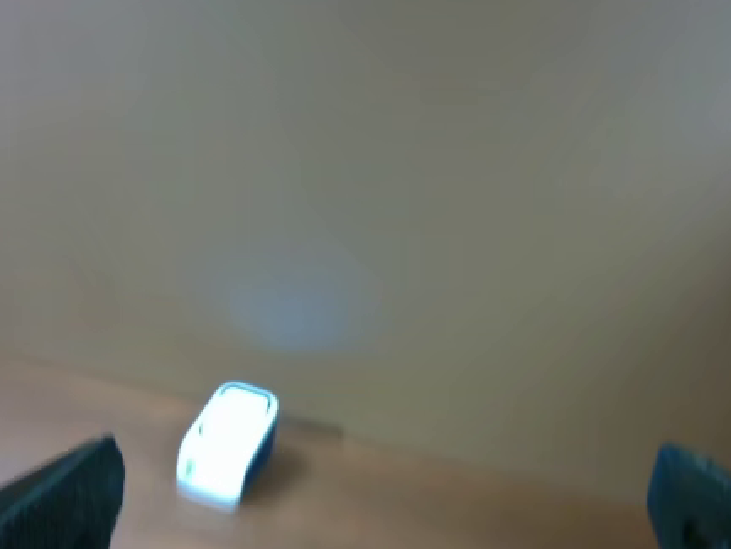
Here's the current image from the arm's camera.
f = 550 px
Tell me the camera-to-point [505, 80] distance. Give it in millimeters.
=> 603mm.
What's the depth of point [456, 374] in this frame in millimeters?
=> 749mm.
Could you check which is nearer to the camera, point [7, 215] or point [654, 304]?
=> Point [654, 304].
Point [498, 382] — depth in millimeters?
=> 741mm.
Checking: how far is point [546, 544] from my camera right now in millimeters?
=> 677mm.
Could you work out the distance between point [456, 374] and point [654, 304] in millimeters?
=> 266mm.
